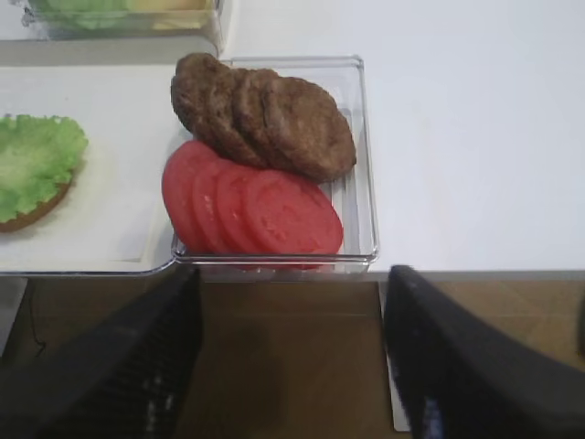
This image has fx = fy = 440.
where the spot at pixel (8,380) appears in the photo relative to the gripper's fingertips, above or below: below
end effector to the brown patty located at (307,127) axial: 23.9 cm
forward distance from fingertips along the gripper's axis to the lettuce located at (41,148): 26.5 cm
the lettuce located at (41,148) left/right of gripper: left
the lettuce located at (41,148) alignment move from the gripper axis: left: 21.0 cm, down: 2.6 cm
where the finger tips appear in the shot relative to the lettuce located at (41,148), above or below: below
